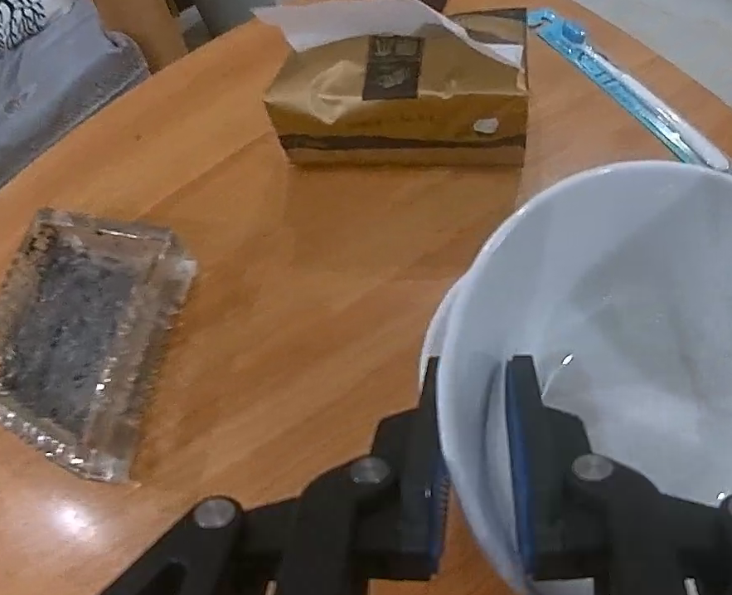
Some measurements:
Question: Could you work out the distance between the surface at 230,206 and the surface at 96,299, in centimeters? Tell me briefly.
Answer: The straight-line distance between the surface at 230,206 and the surface at 96,299 is 11.6 centimeters.

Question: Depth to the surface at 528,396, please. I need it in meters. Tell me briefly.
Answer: In this image, the depth of the surface at 528,396 is roughly 0.100 meters.

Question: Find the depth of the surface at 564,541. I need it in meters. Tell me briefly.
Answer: The depth of the surface at 564,541 is 0.066 meters.

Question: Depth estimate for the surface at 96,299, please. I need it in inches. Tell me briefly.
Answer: The surface at 96,299 lies at roughly 12.5 inches from the camera.

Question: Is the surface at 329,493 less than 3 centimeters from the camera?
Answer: no

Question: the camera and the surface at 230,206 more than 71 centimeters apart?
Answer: no

